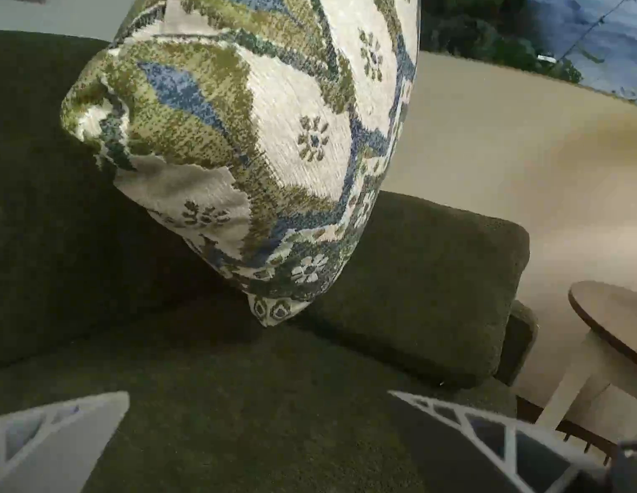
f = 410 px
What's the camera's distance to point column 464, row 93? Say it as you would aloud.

one hundred fifty-two centimetres

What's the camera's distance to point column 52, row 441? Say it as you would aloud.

seven centimetres

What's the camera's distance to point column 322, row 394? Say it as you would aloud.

fifty-three centimetres

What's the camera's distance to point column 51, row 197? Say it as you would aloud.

forty-seven centimetres

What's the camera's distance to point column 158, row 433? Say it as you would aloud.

forty centimetres

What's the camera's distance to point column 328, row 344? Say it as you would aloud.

sixty-five centimetres

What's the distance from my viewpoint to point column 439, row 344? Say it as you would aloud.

fifty-seven centimetres

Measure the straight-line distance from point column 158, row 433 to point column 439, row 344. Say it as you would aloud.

thirty-nine centimetres

